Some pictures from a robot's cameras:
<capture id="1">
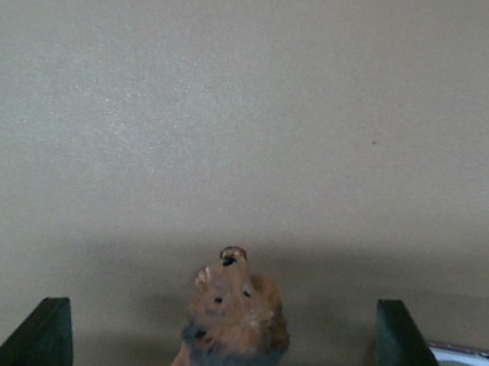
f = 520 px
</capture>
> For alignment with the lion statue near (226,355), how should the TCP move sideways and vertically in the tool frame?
Right 1 millimeter, down 9 millimeters
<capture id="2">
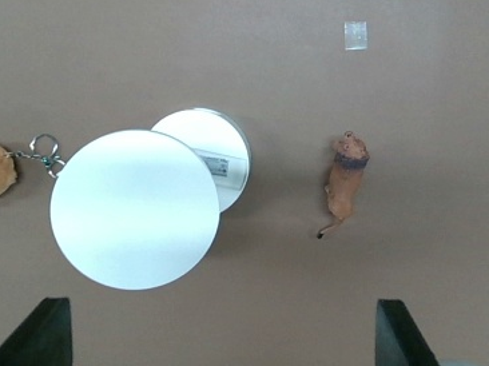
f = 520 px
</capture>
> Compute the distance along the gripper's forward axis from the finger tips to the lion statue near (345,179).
363 millimeters
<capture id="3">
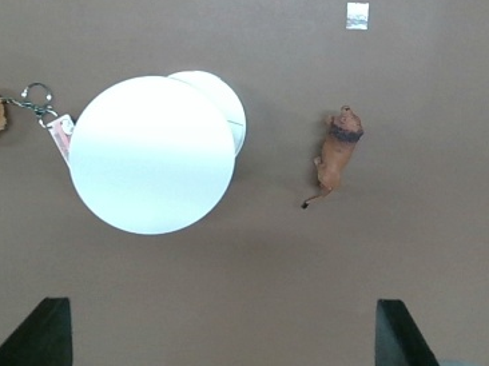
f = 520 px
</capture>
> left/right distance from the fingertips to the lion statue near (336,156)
Right 93 millimeters
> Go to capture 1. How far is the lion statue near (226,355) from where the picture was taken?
155 millimeters
